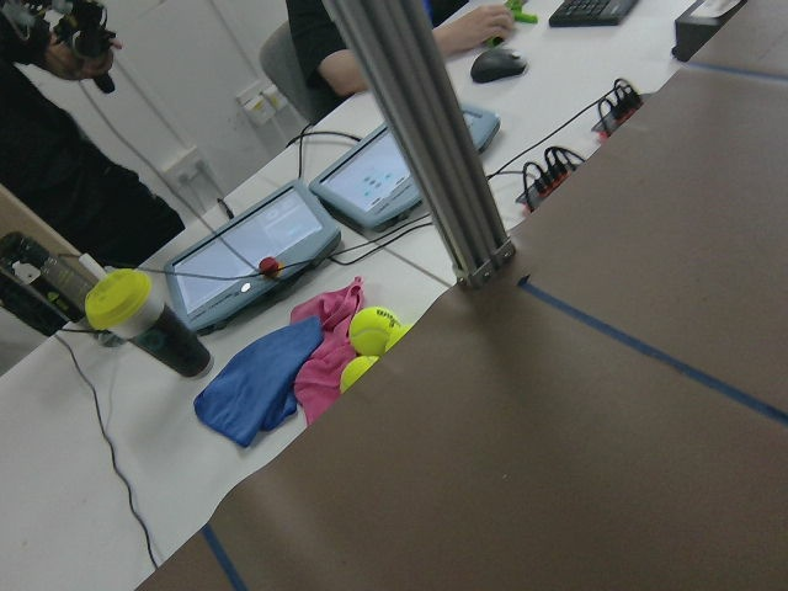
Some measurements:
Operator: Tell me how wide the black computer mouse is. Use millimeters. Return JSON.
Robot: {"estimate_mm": 58}
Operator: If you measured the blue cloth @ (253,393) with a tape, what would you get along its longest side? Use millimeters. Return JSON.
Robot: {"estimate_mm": 195}
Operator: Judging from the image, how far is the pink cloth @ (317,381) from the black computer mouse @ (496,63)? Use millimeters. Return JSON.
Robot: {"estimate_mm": 748}
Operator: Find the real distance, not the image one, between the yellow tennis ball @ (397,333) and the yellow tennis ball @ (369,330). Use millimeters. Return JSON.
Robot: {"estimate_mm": 38}
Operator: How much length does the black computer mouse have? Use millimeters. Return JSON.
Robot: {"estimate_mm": 102}
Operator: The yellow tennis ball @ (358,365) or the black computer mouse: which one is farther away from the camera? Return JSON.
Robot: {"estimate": "black computer mouse"}
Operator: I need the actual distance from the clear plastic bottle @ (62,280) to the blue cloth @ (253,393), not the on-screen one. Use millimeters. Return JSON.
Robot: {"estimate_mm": 350}
